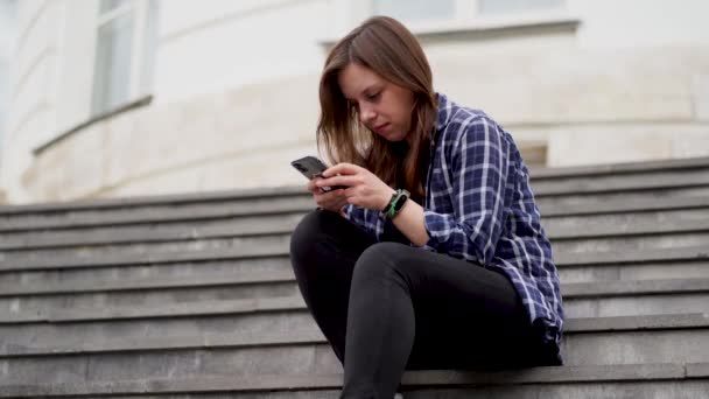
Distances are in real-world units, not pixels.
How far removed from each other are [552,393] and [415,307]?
359 mm

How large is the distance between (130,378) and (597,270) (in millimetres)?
1410

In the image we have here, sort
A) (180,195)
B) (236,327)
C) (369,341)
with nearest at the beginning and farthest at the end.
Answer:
(369,341)
(236,327)
(180,195)

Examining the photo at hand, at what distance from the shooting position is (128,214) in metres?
8.05

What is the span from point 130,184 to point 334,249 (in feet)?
23.2

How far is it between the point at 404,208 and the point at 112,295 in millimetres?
2354

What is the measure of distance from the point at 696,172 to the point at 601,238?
3.92ft

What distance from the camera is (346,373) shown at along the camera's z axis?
3.76 meters

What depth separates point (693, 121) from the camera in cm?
950

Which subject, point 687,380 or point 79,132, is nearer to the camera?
point 687,380

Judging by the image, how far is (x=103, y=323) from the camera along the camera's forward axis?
227 inches

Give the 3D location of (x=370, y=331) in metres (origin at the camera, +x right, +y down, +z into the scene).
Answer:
(0.03, 0.26, 3.78)

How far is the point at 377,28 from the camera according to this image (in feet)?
14.5

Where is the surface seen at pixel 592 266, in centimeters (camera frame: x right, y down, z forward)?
(70, 20, 561)

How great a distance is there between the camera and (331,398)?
14.2ft

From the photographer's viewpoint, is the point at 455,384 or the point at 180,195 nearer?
the point at 455,384

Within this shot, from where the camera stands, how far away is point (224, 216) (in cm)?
760

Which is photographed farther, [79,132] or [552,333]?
[79,132]

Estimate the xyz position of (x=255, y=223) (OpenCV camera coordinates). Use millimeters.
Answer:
(-381, 92, 7342)

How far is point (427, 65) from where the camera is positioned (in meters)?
4.45

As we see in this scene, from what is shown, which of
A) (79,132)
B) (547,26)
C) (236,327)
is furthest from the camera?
(79,132)

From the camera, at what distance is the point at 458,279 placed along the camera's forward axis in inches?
158

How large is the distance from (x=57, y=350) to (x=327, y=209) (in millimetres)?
1304
